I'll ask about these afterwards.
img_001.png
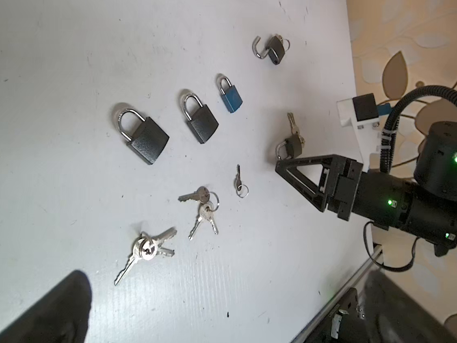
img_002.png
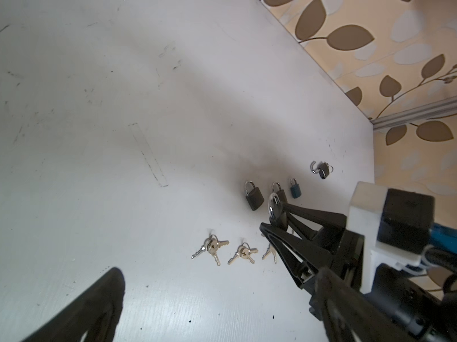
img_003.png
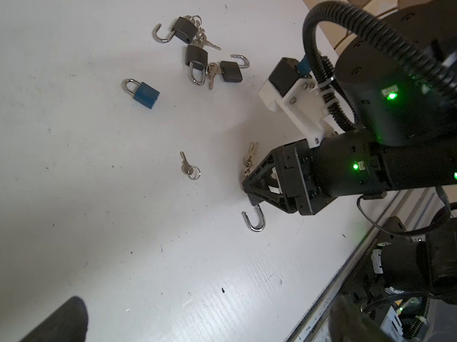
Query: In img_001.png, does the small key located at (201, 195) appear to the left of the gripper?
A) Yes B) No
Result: A
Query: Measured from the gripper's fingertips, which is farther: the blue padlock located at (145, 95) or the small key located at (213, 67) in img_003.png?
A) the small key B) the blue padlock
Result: A
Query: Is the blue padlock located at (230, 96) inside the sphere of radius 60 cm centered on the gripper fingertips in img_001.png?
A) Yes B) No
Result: A
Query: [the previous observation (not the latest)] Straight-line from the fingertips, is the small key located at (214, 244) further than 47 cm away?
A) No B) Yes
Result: A
